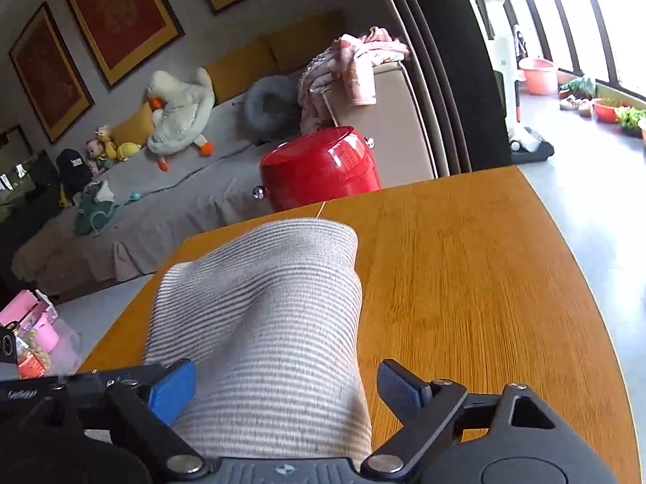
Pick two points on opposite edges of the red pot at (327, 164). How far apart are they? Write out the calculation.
Physical size ≈ 24.1 cm
Opposite edges: (261, 179), (372, 155)
Size in the image = √((372 − 261)² + (179 − 155)²) = 114 px
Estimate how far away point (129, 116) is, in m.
1.904
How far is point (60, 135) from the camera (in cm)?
213.5
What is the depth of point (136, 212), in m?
1.533
